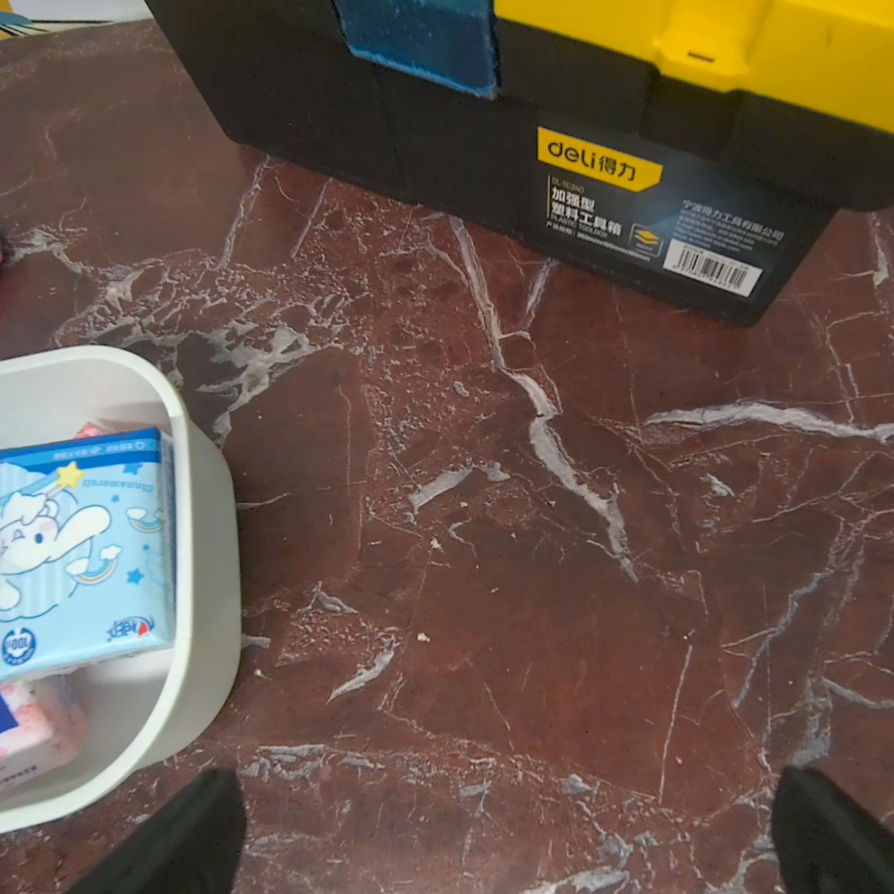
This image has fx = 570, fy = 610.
To be level with the toolbox at (584, 179), the gripper must still advance 21 centimetres.
In the end effector frame, the vertical misalignment between the approach axis and the toolbox at (584, 179) is 9 centimetres up.
For alignment with the toolbox at (584, 179), the direction of travel is right.
